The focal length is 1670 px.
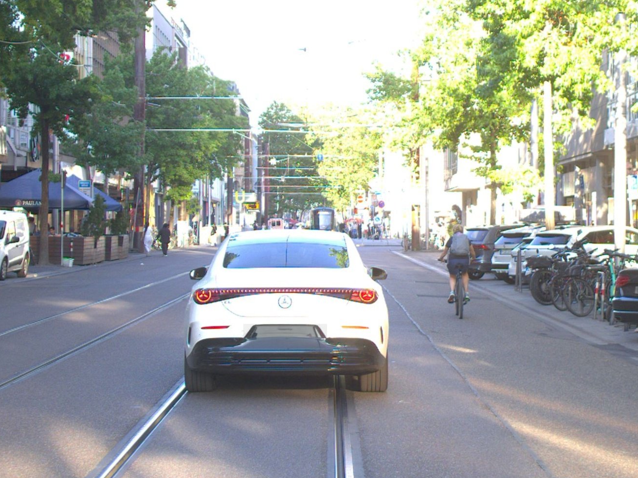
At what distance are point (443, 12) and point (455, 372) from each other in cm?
4147

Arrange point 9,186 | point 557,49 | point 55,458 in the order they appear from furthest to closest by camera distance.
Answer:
1. point 9,186
2. point 557,49
3. point 55,458

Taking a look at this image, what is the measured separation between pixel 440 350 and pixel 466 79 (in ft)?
119

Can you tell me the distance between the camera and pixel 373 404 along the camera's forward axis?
1422 centimetres

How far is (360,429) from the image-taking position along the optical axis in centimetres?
1226

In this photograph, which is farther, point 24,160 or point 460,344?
point 24,160

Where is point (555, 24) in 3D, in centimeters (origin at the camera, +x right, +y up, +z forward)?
(582, 525, 4098)

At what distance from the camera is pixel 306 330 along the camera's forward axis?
45.3ft

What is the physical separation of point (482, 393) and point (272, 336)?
2.47 m

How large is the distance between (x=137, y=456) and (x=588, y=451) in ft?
10.3

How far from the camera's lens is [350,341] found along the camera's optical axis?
13828 mm

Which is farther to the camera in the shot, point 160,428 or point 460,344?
point 460,344

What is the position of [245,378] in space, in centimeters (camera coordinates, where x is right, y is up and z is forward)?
(-63, -117, 1414)

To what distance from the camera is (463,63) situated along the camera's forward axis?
5350 centimetres

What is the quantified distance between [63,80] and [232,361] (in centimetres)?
4301

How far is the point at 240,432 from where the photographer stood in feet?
40.0

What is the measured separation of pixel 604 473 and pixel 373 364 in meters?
3.56

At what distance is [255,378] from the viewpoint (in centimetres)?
1409

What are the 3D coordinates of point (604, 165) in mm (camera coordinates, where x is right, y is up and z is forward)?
(10365, 2662, 60425)

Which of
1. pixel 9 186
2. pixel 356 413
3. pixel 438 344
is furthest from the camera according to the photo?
pixel 9 186

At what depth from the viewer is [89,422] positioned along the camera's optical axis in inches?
505

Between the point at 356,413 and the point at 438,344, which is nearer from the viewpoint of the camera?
the point at 356,413

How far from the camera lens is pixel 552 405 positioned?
14.7 m
